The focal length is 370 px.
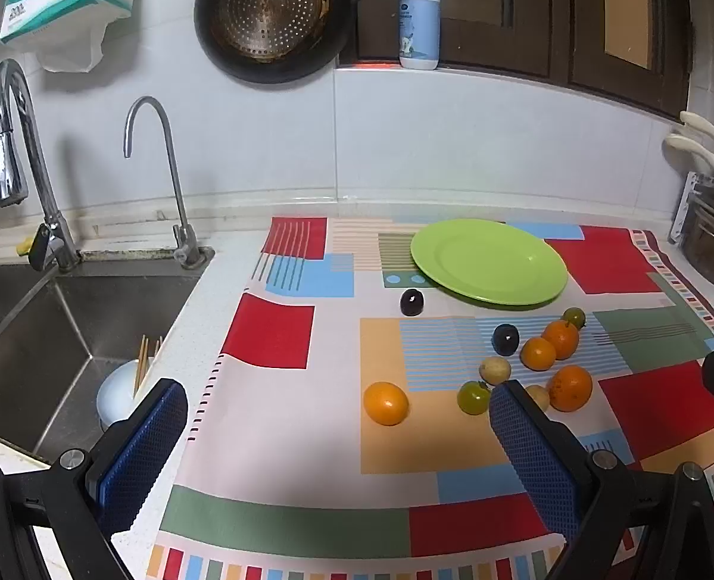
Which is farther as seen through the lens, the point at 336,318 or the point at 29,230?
the point at 29,230

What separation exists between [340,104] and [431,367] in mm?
376

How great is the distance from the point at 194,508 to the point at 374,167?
49.1cm

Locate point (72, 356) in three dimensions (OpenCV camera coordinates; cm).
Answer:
(-53.3, 13.2, 52.8)

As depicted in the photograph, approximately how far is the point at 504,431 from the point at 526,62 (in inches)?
24.29

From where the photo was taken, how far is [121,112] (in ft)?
1.483

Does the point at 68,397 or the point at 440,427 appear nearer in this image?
the point at 440,427

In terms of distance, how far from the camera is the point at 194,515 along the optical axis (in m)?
0.201

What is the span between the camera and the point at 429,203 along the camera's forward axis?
549 millimetres

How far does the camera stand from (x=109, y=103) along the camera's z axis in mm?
438

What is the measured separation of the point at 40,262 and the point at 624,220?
1.030m

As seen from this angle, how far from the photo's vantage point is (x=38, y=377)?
43.6cm

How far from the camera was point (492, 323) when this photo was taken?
1.241 feet

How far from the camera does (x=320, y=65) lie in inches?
16.88

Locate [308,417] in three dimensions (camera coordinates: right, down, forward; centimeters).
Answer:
(-3.9, 10.4, 28.2)

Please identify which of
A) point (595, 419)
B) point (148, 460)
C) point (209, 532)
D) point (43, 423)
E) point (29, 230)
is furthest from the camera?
point (29, 230)

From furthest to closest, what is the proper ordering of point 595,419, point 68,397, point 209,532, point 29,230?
point 29,230 → point 68,397 → point 595,419 → point 209,532

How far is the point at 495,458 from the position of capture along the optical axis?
247mm

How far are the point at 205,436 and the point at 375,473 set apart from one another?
133 mm

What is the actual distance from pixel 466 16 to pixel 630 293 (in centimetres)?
49.8

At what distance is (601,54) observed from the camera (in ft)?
1.473

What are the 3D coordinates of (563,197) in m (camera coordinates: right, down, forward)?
(0.365, -0.157, 0.554)

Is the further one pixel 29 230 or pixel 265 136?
pixel 29 230
